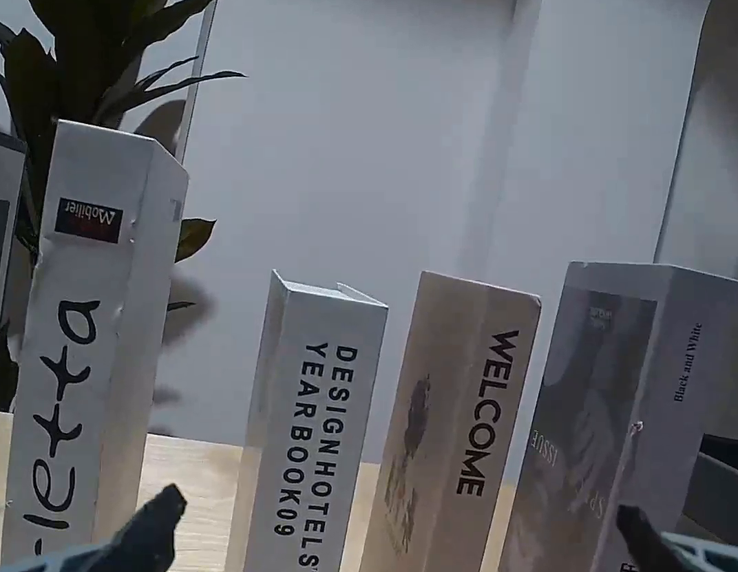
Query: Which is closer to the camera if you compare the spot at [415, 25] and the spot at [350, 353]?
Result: Closer: the spot at [350, 353]
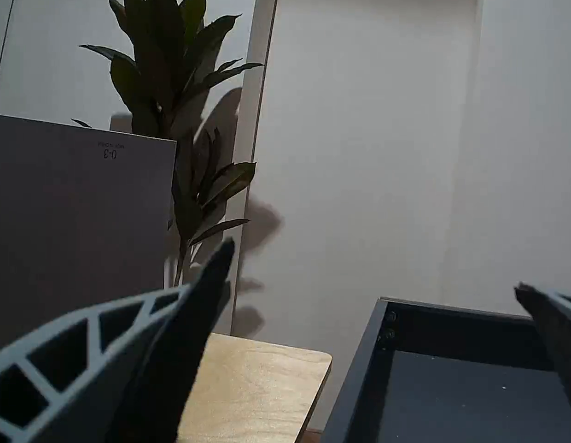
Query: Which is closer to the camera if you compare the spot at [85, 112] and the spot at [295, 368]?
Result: Closer: the spot at [295, 368]
